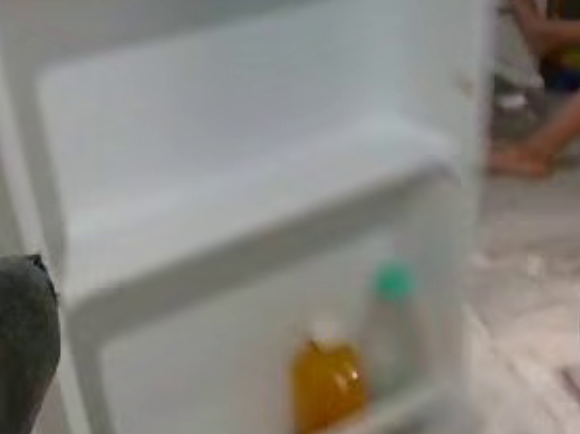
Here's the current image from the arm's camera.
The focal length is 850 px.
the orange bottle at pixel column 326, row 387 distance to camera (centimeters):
66
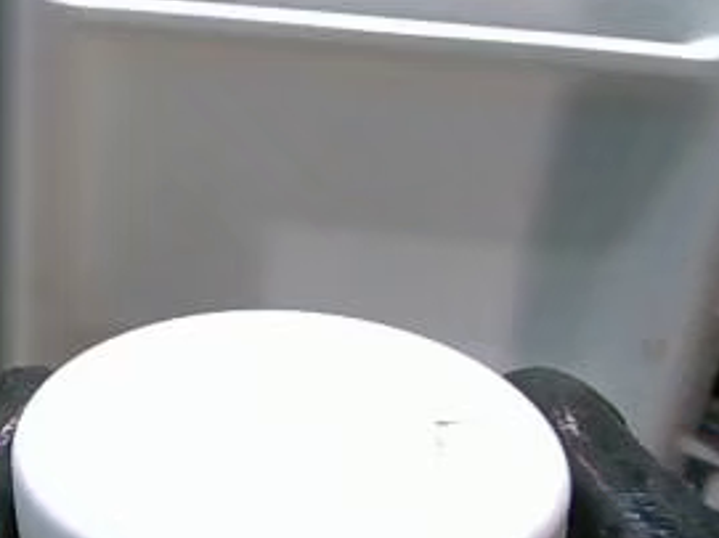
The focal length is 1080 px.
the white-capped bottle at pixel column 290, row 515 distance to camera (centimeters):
6
